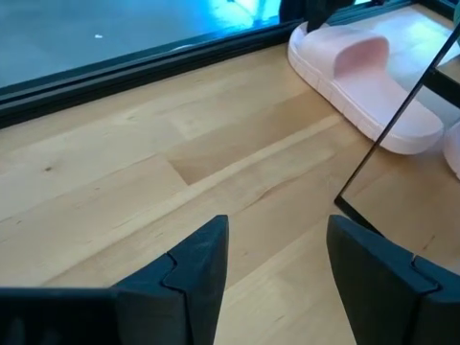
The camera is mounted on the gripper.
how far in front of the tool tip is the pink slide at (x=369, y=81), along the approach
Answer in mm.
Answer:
317 mm.
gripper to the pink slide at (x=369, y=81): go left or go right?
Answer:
Right.
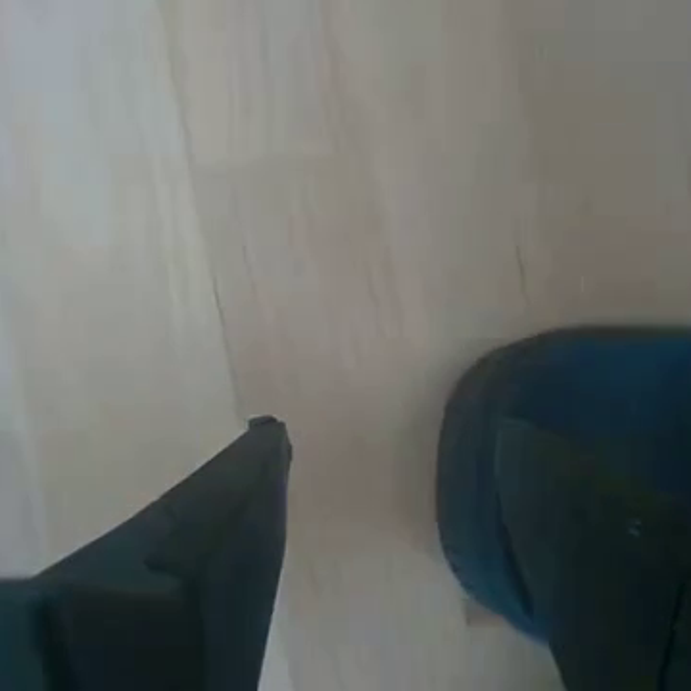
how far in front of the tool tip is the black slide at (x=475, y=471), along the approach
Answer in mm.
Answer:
36 mm.
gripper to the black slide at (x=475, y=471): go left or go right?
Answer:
Right.
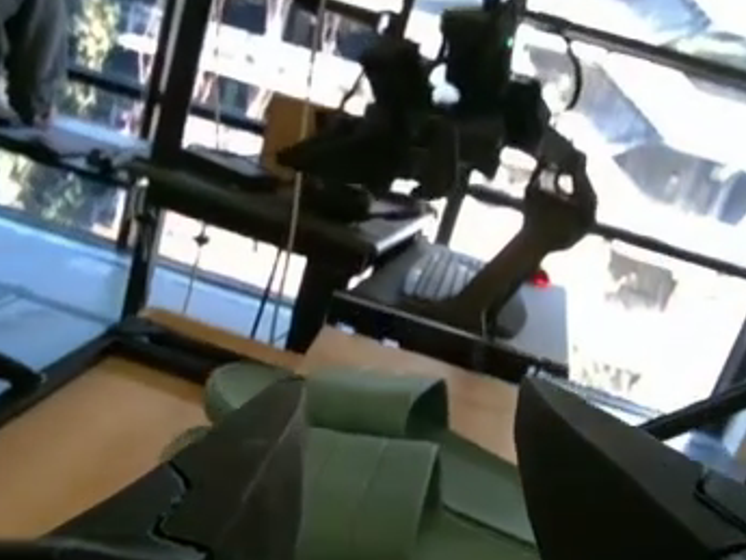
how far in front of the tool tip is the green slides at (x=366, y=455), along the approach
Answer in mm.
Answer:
197 mm.
